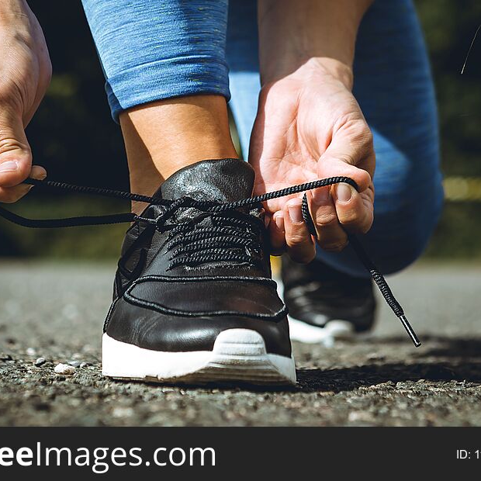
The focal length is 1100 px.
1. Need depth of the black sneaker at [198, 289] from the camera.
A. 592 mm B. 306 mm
A
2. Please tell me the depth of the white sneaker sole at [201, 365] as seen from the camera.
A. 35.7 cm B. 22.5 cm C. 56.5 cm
C
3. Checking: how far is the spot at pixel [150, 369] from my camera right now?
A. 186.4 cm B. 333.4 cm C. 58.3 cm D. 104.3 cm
C
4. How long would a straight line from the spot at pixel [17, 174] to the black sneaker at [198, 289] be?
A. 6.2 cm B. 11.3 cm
B
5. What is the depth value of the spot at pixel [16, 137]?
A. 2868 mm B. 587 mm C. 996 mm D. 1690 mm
B
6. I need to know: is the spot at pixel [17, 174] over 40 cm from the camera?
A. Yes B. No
A
